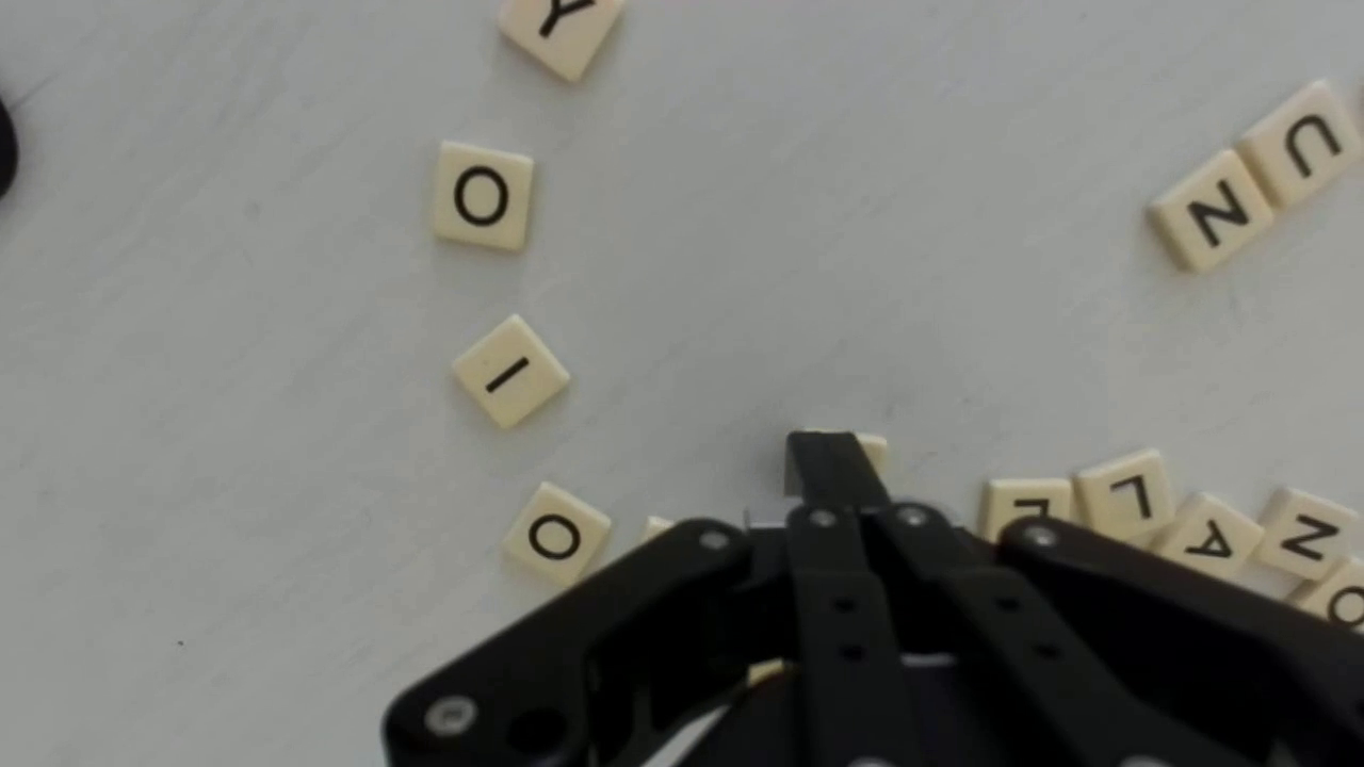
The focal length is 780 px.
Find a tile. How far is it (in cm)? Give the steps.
Location: (483, 197)
Opposite edges: (433, 187), (530, 205)
Apparent size = sqrt((530 - 433)^2 + (205 - 187)^2) = 99 px
True size: about 1.9 cm
Distance = focal length * true size / apparent size = 780 * 1.9 / 99 = 15.0 cm
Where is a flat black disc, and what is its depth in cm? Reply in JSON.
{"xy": [4, 150], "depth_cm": 15.3}
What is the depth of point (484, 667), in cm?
9.3
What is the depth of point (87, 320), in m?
0.16
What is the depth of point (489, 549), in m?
0.18
